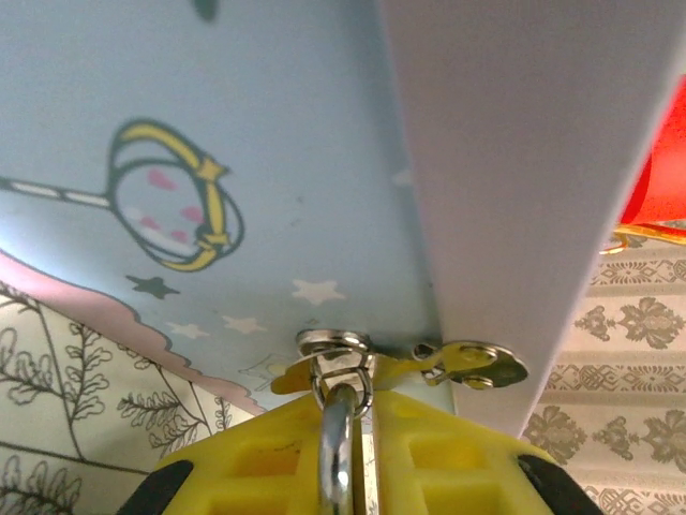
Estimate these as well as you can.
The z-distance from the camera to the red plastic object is 8.9 in.
